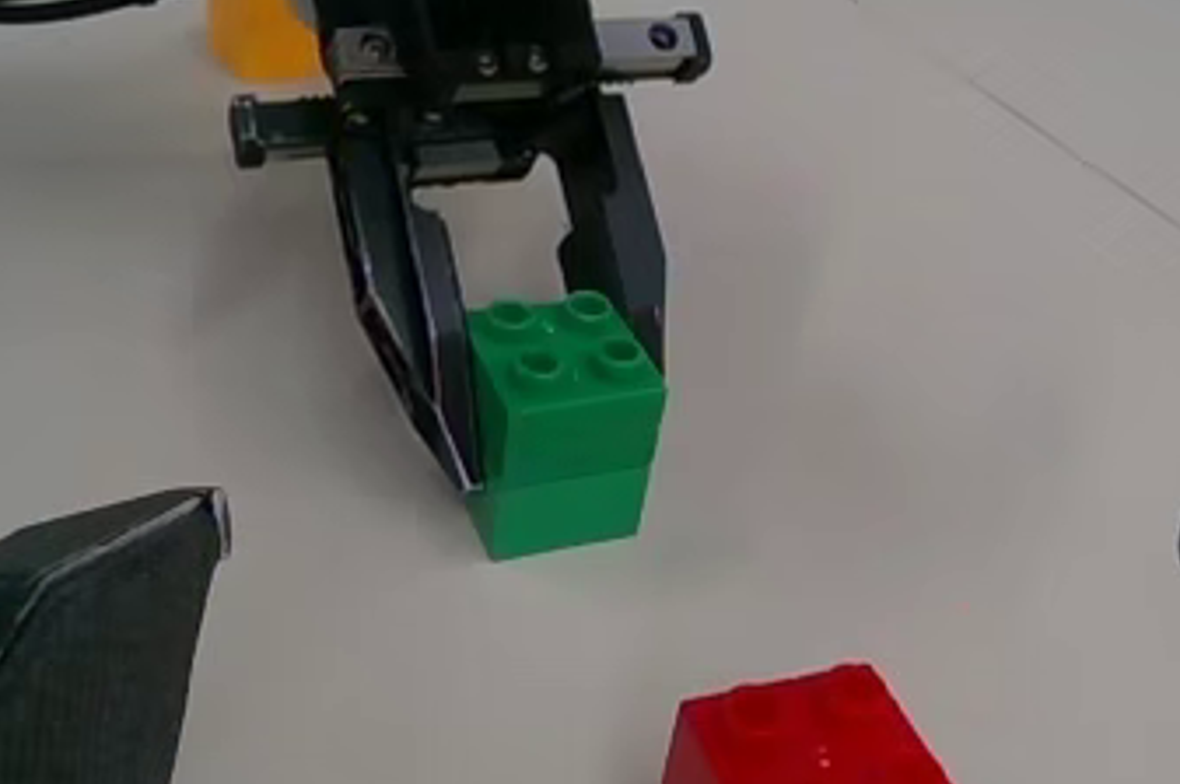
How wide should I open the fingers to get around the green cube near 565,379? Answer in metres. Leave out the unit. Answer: 0.034
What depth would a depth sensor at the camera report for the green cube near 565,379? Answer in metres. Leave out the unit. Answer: 0.246
